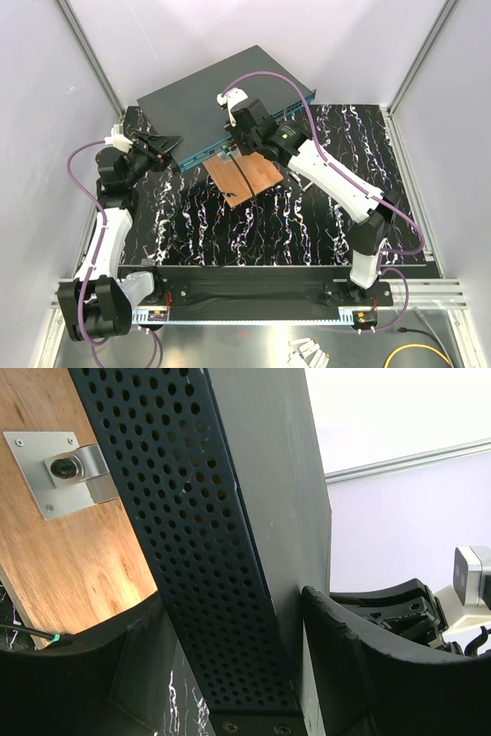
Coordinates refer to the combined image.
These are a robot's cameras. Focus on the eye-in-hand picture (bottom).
In a straight line, how far is the metal bracket near column 65, row 471 from the fingertips? Use inches. No need to be exact. Say it as you would aloud. Answer: twelve inches
Robot, is the switch near column 215, row 560 under 1 inch from your finger tips? Answer: no
